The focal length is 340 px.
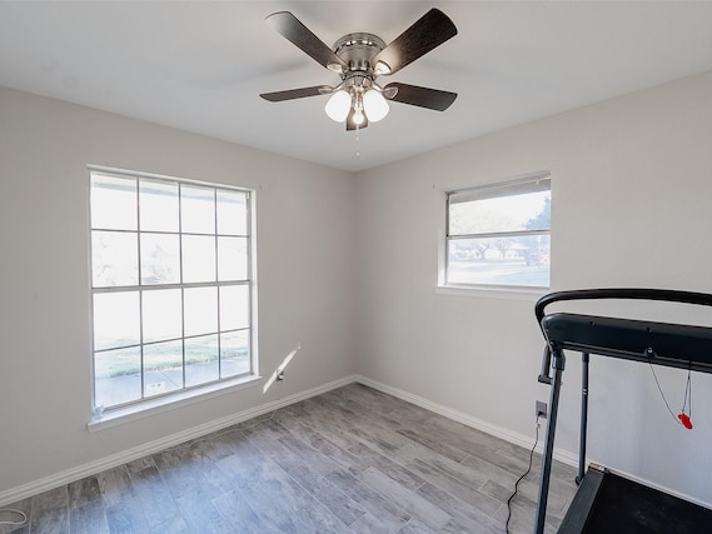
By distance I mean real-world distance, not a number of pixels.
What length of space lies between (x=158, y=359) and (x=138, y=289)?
587 millimetres

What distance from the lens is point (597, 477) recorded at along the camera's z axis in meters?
1.96

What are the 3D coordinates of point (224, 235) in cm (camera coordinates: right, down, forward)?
(-119, -28, 302)

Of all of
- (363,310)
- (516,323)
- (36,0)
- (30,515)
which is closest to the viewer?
(36,0)

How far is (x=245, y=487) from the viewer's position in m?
2.15

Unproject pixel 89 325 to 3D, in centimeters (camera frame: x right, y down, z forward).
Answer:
(-182, 40, 227)

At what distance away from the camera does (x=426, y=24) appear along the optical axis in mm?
1167

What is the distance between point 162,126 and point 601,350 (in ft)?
10.2

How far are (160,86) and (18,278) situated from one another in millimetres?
1443

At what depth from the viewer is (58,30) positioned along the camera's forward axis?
150 centimetres

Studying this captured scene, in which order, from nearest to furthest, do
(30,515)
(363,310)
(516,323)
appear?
(30,515) → (516,323) → (363,310)

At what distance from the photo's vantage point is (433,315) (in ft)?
10.7

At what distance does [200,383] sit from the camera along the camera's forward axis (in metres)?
2.89

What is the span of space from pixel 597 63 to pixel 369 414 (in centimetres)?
303

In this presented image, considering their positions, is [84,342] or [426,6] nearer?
[426,6]

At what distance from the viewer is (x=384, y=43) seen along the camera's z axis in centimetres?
159

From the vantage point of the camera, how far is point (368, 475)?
7.47 feet

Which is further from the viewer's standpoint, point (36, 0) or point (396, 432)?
point (396, 432)

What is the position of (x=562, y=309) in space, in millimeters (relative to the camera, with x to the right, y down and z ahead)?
(1480, 305, 2474)

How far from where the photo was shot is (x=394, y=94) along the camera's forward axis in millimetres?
1576

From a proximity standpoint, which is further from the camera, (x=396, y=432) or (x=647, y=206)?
(x=396, y=432)

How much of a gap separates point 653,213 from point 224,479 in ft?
10.5

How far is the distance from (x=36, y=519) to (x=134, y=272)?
1536 mm
